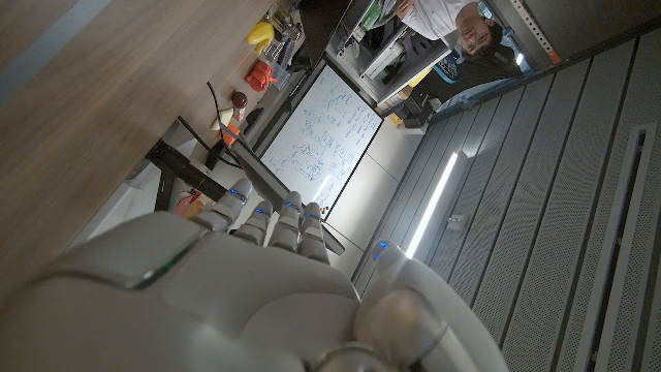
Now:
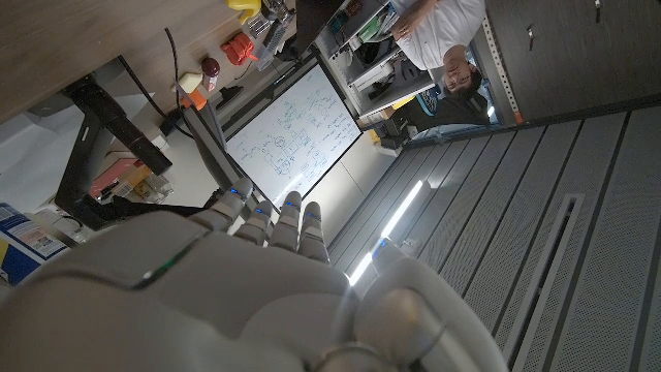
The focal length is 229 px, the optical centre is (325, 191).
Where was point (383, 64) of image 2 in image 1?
[392, 45]
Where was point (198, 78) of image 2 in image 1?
[230, 112]
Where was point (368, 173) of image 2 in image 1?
[397, 157]
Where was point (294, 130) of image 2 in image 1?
[317, 135]
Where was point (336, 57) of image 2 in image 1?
[342, 53]
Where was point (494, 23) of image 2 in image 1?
out of view
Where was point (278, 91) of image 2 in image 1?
[295, 102]
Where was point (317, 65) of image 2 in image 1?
[326, 66]
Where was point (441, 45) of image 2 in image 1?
[450, 10]
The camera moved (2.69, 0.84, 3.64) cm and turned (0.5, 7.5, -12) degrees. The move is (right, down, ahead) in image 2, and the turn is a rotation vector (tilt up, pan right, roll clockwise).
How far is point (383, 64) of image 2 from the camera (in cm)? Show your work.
In image 1: (392, 45)
Lens distortion: small, but non-square pixels can throw off triangulation
Depth ≈ 196.2 cm
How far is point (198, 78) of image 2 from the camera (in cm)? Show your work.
In image 1: (230, 112)
Lens distortion: small, but non-square pixels can throw off triangulation
Depth ≈ 75.4 cm
